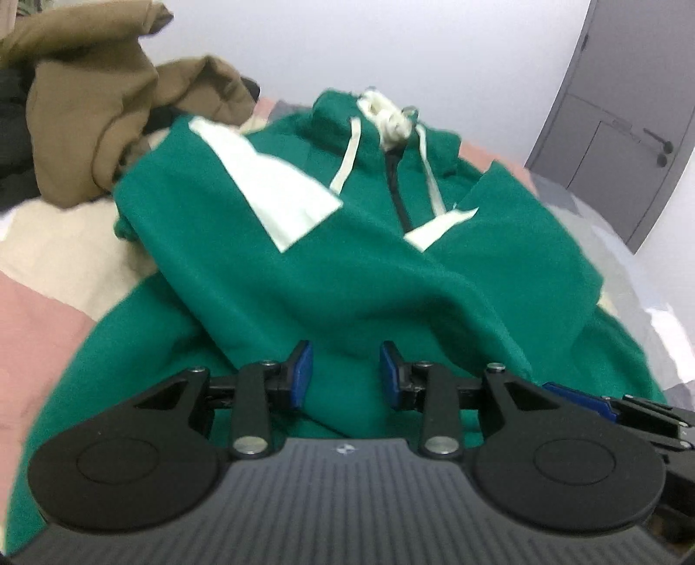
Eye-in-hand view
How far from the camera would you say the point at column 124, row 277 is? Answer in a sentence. I'd estimate 235 mm.
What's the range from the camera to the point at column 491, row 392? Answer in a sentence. That's 83 mm.
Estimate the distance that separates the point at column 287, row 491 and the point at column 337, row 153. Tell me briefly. Best guess: 445 mm.
